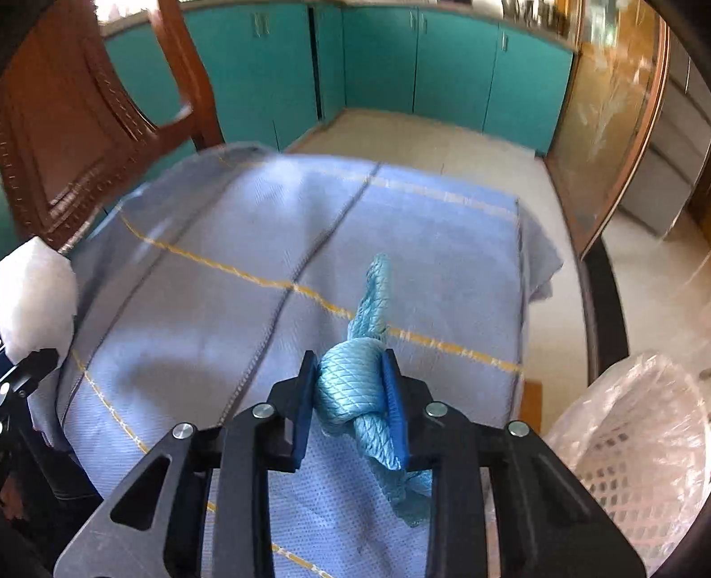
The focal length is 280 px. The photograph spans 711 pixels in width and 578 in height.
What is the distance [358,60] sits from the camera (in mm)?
1162

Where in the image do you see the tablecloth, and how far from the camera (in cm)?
(198,321), 18.0 cm

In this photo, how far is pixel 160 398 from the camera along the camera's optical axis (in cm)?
14.4

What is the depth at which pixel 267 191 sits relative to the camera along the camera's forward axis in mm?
272

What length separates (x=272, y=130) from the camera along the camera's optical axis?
95.6cm

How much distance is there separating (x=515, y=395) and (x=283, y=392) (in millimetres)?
135

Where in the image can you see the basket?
(624, 455)

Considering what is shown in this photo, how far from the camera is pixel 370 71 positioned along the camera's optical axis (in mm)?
1203

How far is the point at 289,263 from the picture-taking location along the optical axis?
208 millimetres

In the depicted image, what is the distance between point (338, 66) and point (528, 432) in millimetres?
1691

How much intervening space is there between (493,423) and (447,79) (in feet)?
5.256

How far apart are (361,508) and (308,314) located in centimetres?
12.4

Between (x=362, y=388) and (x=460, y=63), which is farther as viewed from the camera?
(x=460, y=63)

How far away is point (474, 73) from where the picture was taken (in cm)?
101.6

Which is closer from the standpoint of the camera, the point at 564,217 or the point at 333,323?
the point at 333,323

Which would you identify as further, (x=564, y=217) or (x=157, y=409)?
(x=564, y=217)

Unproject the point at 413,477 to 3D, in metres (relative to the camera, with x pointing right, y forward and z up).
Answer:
(0.021, 0.081, -0.068)

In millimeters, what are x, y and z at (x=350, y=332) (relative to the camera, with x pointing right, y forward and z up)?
(-2, 138, -22)

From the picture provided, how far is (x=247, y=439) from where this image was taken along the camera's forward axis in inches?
2.41
